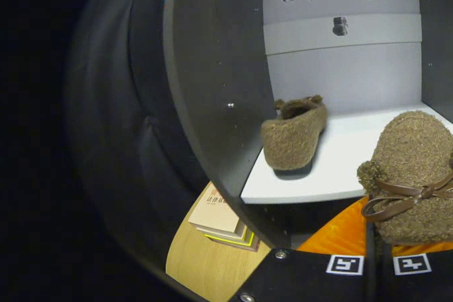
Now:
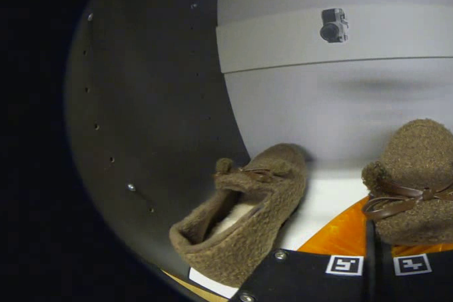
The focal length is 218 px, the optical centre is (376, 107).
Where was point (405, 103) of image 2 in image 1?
[381, 70]
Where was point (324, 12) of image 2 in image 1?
[334, 19]
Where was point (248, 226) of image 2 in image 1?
[307, 119]
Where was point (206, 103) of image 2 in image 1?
[260, 70]
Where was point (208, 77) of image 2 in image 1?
[260, 54]
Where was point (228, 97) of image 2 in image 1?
[268, 70]
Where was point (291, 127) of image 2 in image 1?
[311, 88]
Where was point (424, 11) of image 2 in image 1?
[389, 17]
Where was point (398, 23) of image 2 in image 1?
[375, 24]
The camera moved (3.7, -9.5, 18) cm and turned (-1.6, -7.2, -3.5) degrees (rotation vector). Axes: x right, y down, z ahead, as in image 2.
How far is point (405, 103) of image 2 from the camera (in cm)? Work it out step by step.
Match in image 1: (381, 70)
Lens distortion: too large to triangulate
Estimated depth ≈ 27.1 cm
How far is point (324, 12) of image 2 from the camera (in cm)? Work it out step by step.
Match in image 1: (334, 19)
Lens distortion: too large to triangulate
Estimated depth ≈ 21.9 cm
